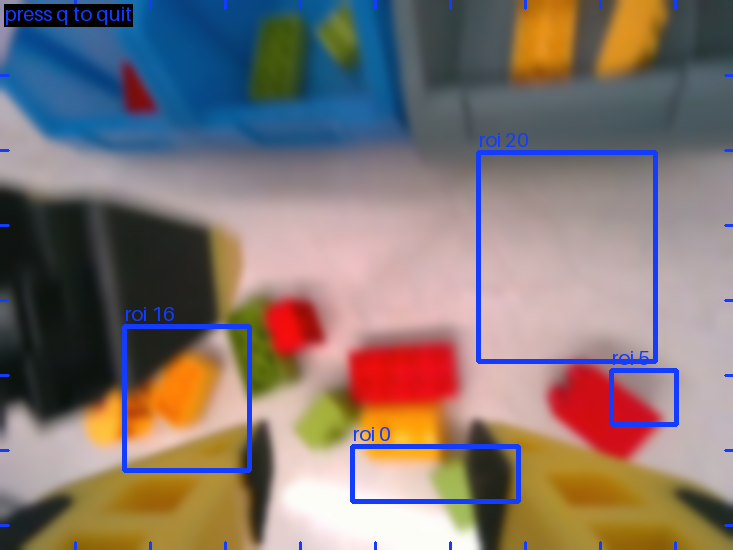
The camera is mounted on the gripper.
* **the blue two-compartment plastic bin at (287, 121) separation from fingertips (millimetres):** 230
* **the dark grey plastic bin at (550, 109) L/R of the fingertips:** right
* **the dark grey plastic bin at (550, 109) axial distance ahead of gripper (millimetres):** 161
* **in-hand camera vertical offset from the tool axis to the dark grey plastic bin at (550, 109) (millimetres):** 50 up
